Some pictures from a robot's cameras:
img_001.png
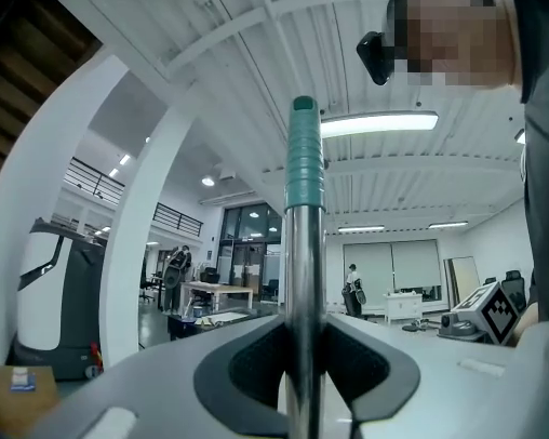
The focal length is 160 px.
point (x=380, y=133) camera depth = 157 cm
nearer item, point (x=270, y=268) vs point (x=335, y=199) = point (x=335, y=199)
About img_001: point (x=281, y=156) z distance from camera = 225 cm
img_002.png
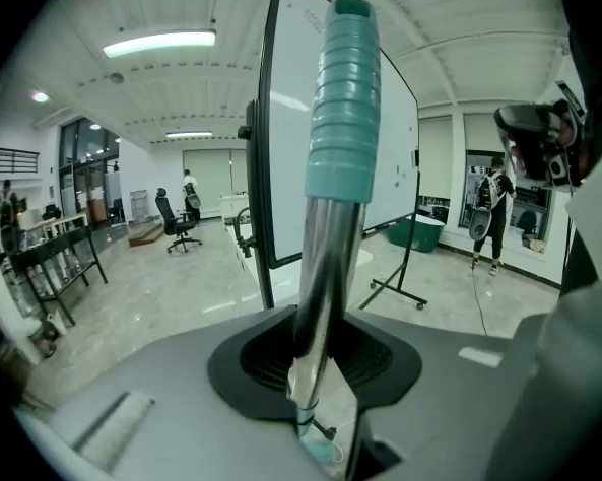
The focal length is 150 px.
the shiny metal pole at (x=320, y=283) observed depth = 8 cm
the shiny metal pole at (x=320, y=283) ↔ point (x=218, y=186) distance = 614 cm
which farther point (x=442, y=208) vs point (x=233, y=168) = point (x=233, y=168)
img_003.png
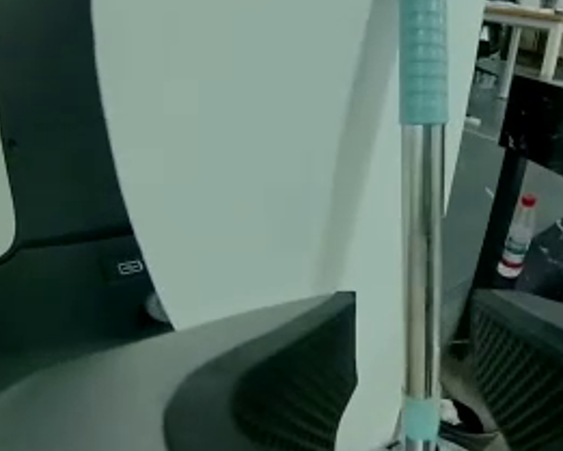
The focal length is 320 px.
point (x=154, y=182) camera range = 15 cm
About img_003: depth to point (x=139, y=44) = 11 cm
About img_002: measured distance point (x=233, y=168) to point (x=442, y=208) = 635 cm
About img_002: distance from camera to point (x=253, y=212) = 28 cm
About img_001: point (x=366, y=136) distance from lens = 167 cm
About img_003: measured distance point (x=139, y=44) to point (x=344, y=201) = 13 cm
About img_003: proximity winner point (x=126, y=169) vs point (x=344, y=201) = point (x=126, y=169)
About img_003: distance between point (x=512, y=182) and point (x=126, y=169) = 65 cm
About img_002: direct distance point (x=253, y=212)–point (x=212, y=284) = 174 cm
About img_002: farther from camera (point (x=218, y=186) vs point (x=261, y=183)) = point (x=218, y=186)
